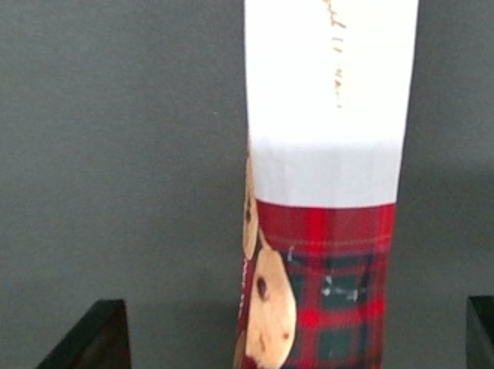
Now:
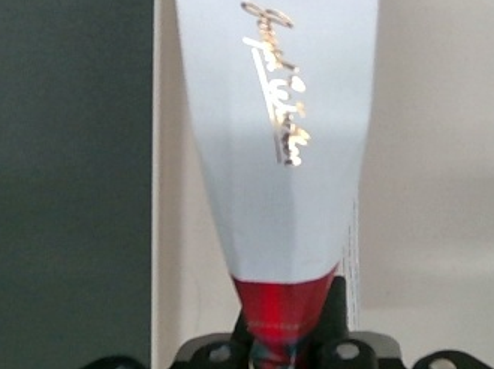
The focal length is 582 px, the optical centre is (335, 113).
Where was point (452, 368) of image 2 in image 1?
on the gripper
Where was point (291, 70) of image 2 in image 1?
moved
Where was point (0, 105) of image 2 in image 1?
out of view
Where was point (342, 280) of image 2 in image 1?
on the gripper
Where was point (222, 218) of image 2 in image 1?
moved
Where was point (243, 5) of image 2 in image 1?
moved
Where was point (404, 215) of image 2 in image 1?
out of view
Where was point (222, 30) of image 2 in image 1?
moved
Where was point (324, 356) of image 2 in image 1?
on the gripper
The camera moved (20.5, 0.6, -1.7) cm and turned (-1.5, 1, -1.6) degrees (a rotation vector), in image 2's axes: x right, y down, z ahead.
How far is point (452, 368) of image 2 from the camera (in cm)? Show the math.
Match in image 1: it moves with the camera, so can't triangulate
Depth ≈ 10.7 cm
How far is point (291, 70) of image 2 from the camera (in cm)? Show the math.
Match in image 1: it moved, so can't triangulate
Depth ≈ 10.7 cm
